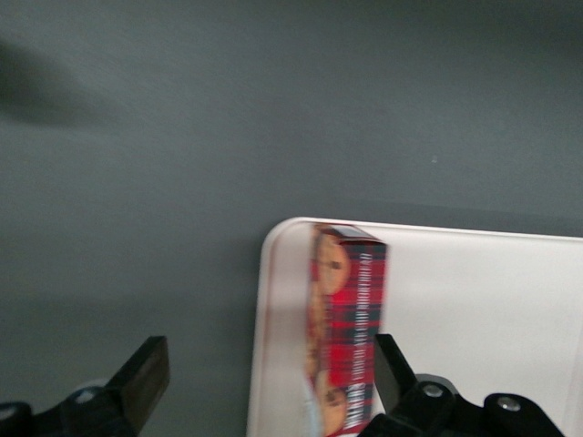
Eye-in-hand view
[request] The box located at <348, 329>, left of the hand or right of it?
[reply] Going by the photo, right.
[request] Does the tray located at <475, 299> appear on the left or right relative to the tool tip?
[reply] Right, that's it.
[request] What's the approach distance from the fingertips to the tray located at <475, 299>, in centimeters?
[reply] Roughly 15.4 centimeters ahead of the tips.
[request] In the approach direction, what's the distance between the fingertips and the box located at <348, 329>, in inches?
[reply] Looks like 1.8 inches.
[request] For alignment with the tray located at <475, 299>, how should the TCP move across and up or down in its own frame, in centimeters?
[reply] Shift 18.0 centimeters right and 4.4 centimeters down.
